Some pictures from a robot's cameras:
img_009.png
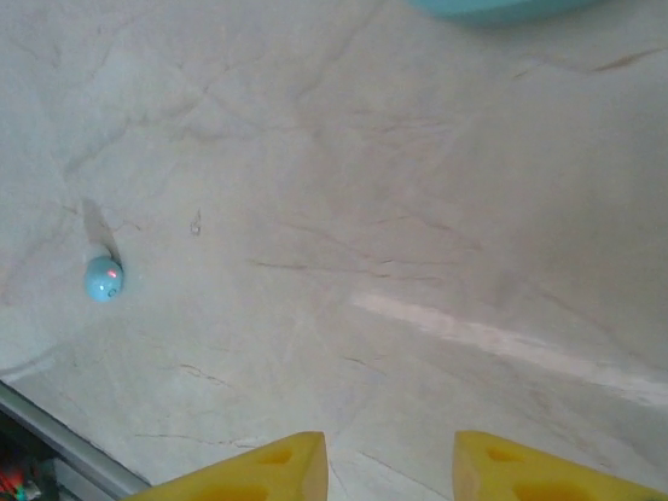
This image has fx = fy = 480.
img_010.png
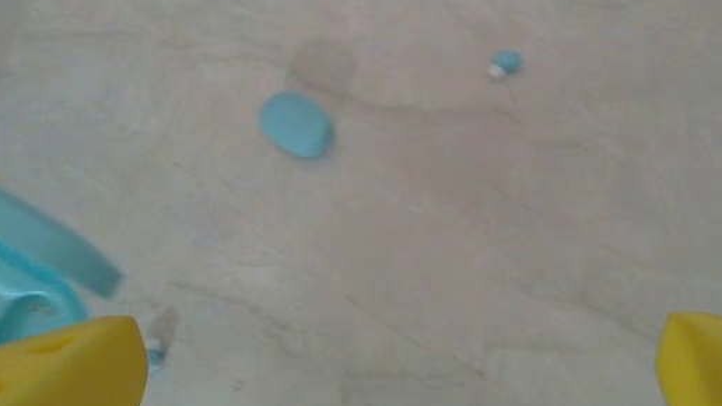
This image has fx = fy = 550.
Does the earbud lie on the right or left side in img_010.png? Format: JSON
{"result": "right"}

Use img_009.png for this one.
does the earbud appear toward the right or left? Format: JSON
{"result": "left"}

